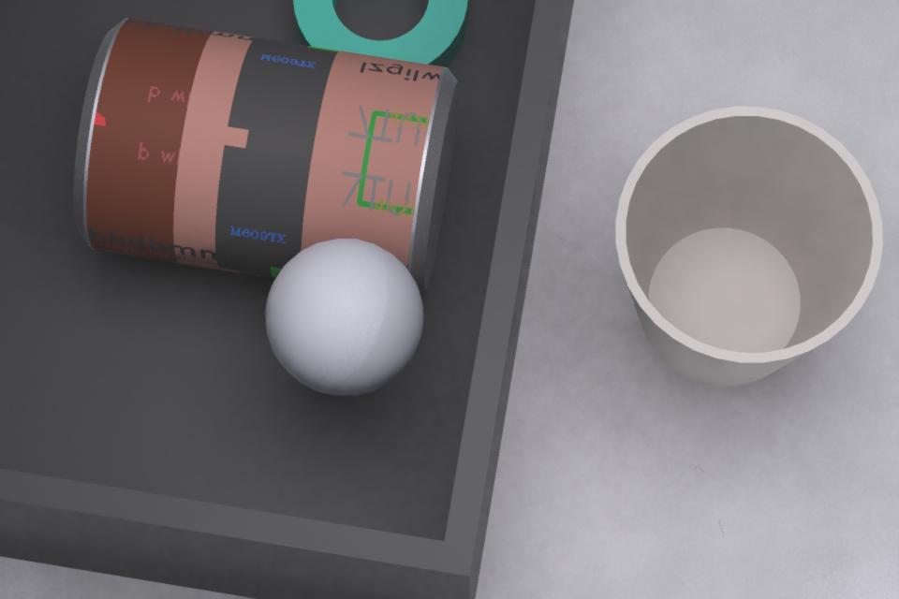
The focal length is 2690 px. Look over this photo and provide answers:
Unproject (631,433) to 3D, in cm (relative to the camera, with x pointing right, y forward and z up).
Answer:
(5.9, 86.8, -4.3)

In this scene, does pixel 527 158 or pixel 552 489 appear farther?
pixel 552 489

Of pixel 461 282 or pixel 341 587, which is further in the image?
pixel 461 282

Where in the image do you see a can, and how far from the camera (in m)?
(259, 150), 0.813 m

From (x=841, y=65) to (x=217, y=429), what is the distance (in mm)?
240

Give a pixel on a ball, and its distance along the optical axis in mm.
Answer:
(345,317), 784 mm

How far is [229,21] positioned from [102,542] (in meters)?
0.200

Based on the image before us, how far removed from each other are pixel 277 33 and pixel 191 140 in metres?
0.097

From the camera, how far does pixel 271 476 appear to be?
2.828ft

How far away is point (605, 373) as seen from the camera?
0.873 meters

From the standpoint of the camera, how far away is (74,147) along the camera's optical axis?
2.921ft

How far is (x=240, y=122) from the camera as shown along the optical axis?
81.4 centimetres

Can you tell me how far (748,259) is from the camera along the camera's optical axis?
0.878m

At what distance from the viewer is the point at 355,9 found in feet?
2.958

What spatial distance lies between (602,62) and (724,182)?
0.075 metres

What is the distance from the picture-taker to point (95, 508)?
29.17 inches

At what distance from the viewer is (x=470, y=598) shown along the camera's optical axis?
0.790m

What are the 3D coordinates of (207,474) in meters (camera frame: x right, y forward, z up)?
(-0.077, 0.862, -0.056)
